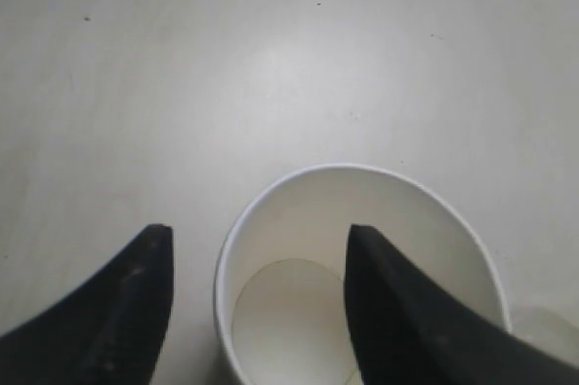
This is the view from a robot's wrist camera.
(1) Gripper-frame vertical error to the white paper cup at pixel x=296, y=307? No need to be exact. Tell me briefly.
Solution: The gripper should go 6 centimetres down.
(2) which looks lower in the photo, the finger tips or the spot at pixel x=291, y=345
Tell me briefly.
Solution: The spot at pixel x=291, y=345 is lower in the photo.
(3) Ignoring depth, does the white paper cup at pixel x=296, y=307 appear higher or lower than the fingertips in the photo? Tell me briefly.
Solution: The white paper cup at pixel x=296, y=307 is lower in the photo.
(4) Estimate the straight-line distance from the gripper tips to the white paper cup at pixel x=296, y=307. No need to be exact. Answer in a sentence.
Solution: Distance from the claw tips to the white paper cup at pixel x=296, y=307 is estimated at 9 centimetres.
